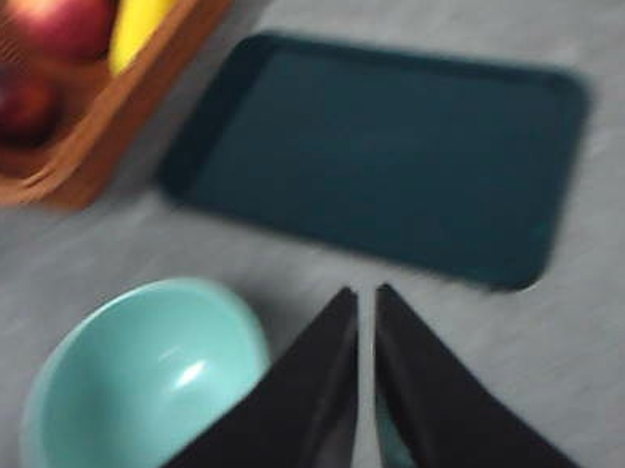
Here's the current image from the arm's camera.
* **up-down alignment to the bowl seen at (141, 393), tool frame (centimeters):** down: 20.8
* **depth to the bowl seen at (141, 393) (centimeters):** 40.3
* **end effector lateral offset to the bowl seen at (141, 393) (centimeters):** left: 12.4
